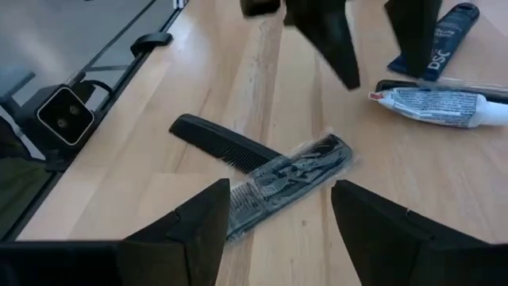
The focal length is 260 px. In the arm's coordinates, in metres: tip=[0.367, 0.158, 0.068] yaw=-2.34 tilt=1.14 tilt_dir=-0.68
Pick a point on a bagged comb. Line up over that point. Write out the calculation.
Bagged comb: at (289, 172)
Where the gripper would land: (293, 251)
Gap right in the image ≈ 0.004 m
Gap up in the image ≈ 0.055 m
Image right, in the arm's axes = (cos(yaw), sin(yaw)) = (cos(-2.34), sin(-2.34)) = (-0.696, -0.718)
Image up, in the arm's axes = (-sin(yaw), cos(yaw)) = (0.718, -0.696)
Move = gap right × image right + gap up × image up = 0.004 × (-0.696, -0.718) + 0.055 × (0.718, -0.696) = (0.037, -0.041) m
Target = tip + move = (0.367, 0.158) + (0.037, -0.041) = (0.404, 0.117) m
Length of the move = √(0.037² + (-0.041)²) = 0.055 m
Lined up already (within 0.02 m)? 0.055 ≥ 0.02, so no
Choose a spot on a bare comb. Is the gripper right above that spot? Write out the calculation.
Bare comb: at (225, 143)
Where the gripper would land: (293, 251)
Gap right in the image ≈ -0.049 m
Gap up in the image ≈ 0.093 m
Image right, in the arm's axes = (cos(yaw), sin(yaw)) = (cos(-2.34), sin(-2.34)) = (-0.696, -0.718)
Image up, in the arm's axes = (-sin(yaw), cos(yaw)) = (0.718, -0.696)
Move = gap right × image right + gap up × image up = -0.049 × (-0.696, -0.718) + 0.093 × (0.718, -0.696) = (0.101, -0.030) m
Target = tip + move = (0.367, 0.158) + (0.101, -0.030) = (0.468, 0.128) m
Length of the move = √(0.101² + (-0.030)²) = 0.105 m
Lined up (within 0.02 m)? 0.105 ≥ 0.02, so no
